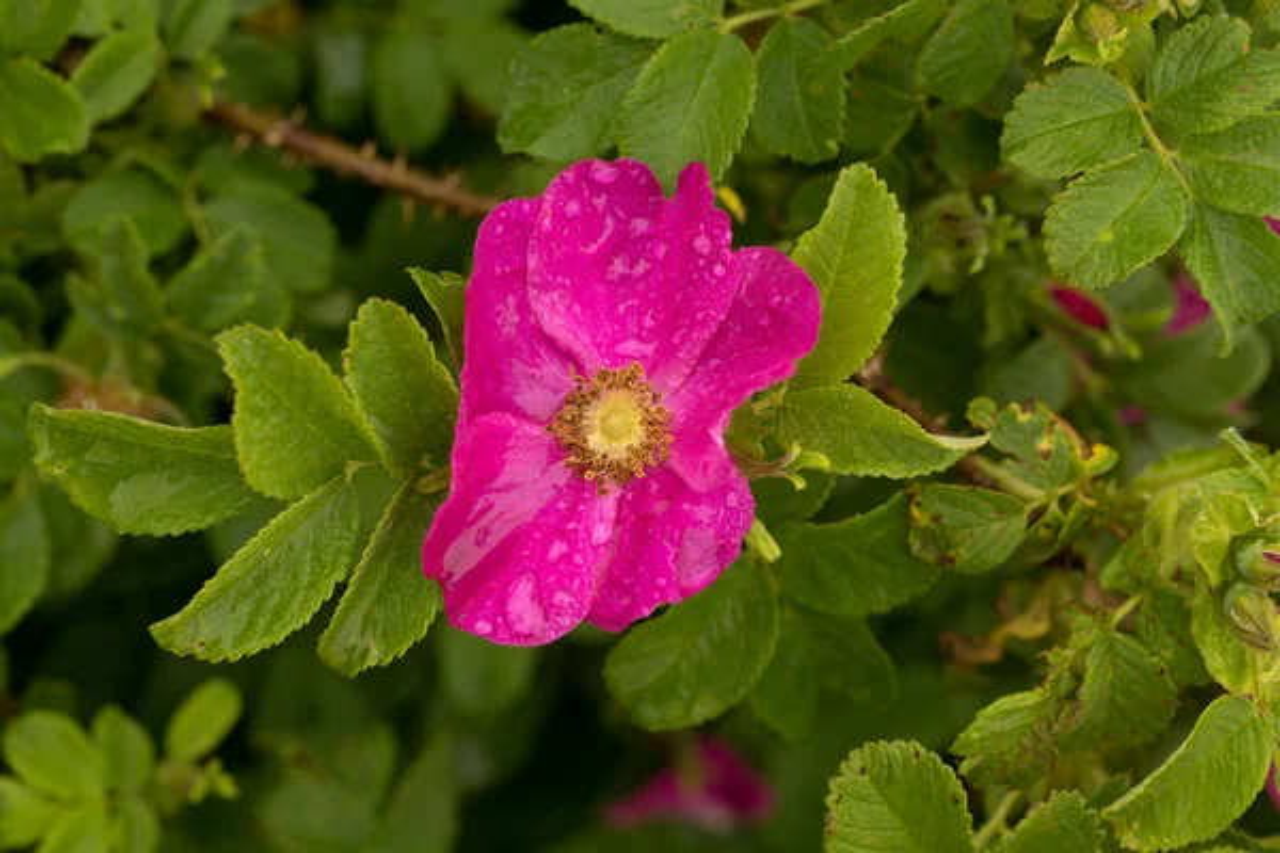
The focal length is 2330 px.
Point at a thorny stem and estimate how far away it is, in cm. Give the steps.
Location: (350, 158)
Edges: (210, 109), (491, 210)
Size in pixels = sqrt((491 - 210)**2 + (210 - 109)**2) = 299 px
Physical size ~ 5.9 cm
Depth = focal length * physical size / size in pixels = 2330 * 5.9 / 299 = 46.0 cm
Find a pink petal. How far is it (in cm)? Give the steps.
Location: (743, 359)
Edges: (681, 474), (794, 263)
Size in pixels = sqrt((794 - 681)**2 + (474 - 263)**2) = 239 px
Physical size ~ 3.6 cm
Depth = focal length * physical size / size in pixels = 2330 * 3.6 / 239 = 35.1 cm
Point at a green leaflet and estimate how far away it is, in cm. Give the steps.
Location: (139, 470)
Edges: (30, 438), (252, 500)
Size in pixels = sqrt((252 - 30)**2 + (500 - 438)**2) = 230 px
Physical size ~ 3.5 cm
Depth = focal length * physical size / size in pixels = 2330 * 3.5 / 230 = 35.5 cm
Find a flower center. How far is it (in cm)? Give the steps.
Location: (613, 427)
Edges: (600, 491), (630, 365)
Size in pixels = sqrt((630 - 600)**2 + (491 - 365)**2) = 130 px
Physical size ~ 2.0 cm
Depth = focal length * physical size / size in pixels = 2330 * 2.0 / 130 = 35.8 cm
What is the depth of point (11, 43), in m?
0.41
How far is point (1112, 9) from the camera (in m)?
0.36
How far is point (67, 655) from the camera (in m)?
0.53
